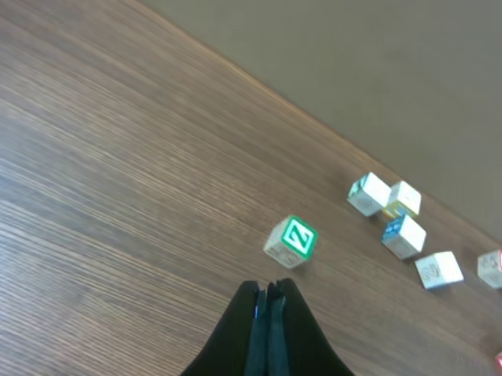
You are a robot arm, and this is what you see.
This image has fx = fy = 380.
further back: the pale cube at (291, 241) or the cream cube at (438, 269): The cream cube.
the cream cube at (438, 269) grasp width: 3.9 centimetres.
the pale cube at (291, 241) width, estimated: 4.0 centimetres.
